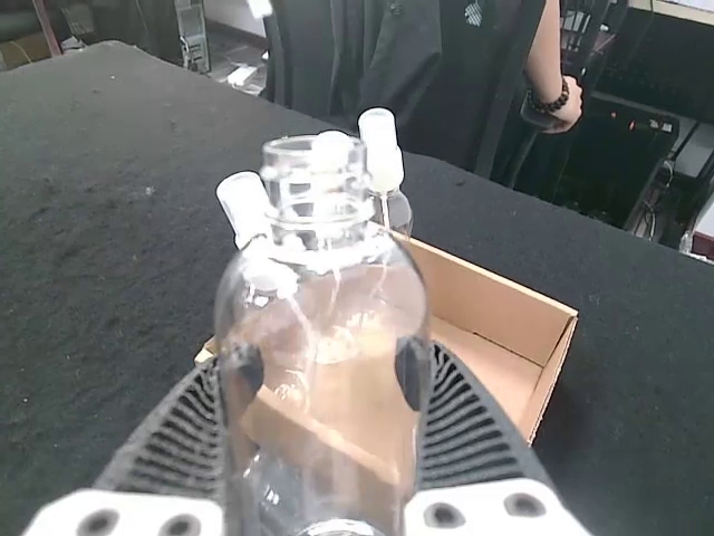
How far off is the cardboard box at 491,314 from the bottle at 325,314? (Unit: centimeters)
Estimated: 22.8 centimeters.
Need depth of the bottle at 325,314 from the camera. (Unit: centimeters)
The camera is 9.9 centimeters from the bottle at 325,314.
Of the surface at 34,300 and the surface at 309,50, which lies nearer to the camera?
That would be the surface at 34,300.
